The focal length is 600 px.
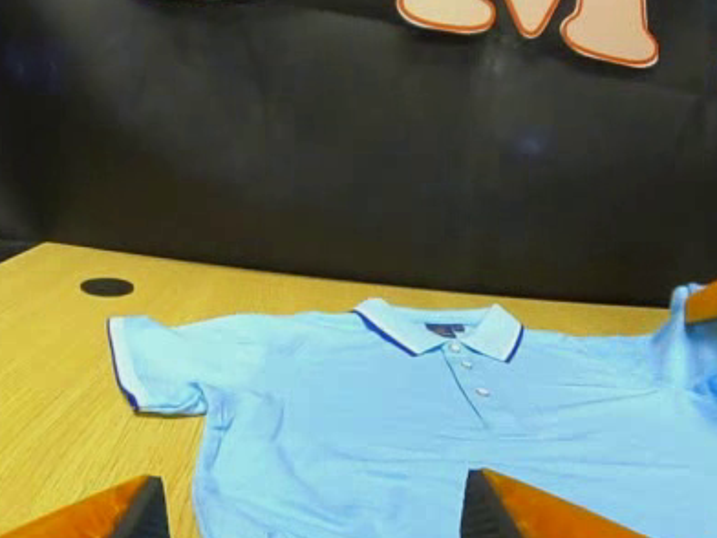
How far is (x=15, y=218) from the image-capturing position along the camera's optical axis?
61.0 centimetres

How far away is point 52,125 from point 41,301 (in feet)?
0.84

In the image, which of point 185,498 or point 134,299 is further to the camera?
point 134,299

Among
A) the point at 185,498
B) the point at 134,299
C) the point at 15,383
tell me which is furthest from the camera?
the point at 134,299

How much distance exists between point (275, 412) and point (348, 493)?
9.0 cm

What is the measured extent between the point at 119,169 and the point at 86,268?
5.22 inches

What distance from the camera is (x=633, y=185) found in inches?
25.52

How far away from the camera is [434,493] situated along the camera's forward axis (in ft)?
0.94

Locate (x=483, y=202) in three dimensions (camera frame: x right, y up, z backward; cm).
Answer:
(14.2, 8.4, -64.6)

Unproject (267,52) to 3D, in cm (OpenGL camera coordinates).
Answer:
(-9.5, 26.4, -58.3)

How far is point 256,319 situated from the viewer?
0.50 m

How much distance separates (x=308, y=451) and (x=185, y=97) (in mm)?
457

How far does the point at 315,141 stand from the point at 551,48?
29.8 cm

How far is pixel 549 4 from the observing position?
1.903ft

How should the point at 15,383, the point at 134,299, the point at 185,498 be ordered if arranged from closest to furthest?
the point at 185,498, the point at 15,383, the point at 134,299

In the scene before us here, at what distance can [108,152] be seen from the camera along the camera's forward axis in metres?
0.60

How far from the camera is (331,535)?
9.67 inches

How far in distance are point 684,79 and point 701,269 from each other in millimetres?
281

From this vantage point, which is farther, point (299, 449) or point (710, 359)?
point (710, 359)

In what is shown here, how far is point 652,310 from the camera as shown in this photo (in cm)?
68.9

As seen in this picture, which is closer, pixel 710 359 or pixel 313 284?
pixel 710 359

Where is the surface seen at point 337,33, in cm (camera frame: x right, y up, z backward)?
(-2.0, 28.6, -58.1)

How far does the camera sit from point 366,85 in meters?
0.60
